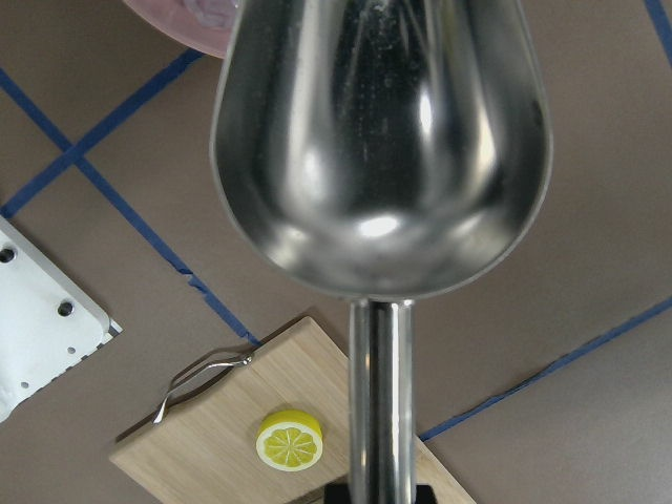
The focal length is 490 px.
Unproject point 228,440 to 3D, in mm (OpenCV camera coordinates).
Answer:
(-101, 176, 449)

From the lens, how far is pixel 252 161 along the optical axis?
0.105 meters

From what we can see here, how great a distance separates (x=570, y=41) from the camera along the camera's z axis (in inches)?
13.39

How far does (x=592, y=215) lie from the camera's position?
15.44 inches

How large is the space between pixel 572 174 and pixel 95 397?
1.495ft

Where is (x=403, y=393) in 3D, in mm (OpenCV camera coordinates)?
(14, 30, 103)

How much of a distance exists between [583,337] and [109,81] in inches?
17.35

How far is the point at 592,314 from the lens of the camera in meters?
0.428

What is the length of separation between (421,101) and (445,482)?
478mm

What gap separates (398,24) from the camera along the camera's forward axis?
9.0 cm

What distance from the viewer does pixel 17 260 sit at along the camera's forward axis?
1.237ft

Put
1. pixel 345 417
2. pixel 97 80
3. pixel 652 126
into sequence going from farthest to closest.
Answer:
pixel 345 417 > pixel 652 126 > pixel 97 80

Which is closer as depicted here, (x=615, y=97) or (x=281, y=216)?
(x=281, y=216)

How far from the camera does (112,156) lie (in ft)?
1.188

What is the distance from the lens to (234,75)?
10.7cm

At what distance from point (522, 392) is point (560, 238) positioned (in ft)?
0.511

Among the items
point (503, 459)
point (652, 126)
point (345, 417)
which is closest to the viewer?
point (652, 126)

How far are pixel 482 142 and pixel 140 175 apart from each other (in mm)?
325

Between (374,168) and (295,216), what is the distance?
2.0 cm

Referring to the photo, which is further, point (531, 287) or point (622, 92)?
point (531, 287)

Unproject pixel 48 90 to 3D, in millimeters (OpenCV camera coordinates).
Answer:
(-204, -113, 343)

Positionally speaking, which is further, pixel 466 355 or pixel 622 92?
pixel 466 355

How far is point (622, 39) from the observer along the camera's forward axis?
13.41 inches
